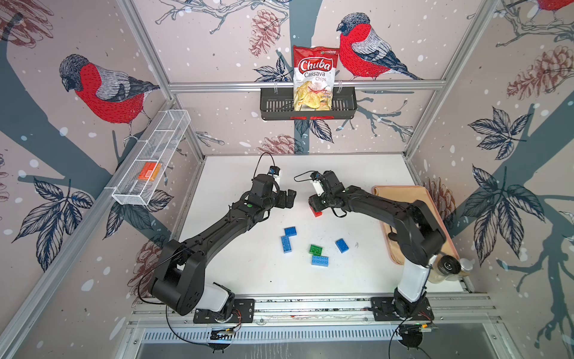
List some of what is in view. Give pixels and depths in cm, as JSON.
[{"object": "Chuba cassava chips bag", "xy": [314, 67], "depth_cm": 86.6}, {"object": "green lego brick", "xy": [316, 250], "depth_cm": 87.5}, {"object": "orange red block", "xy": [149, 171], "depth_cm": 72.4}, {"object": "black wire basket", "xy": [274, 103], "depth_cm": 96.3}, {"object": "long blue lego brick", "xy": [286, 248], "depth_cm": 88.0}, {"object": "white wire shelf", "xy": [136, 187], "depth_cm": 70.8}]
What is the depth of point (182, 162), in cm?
111.3
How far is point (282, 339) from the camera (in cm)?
69.8
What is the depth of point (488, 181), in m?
0.768
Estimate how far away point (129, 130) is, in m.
0.764
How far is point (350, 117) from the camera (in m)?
0.930
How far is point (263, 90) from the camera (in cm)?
93.0
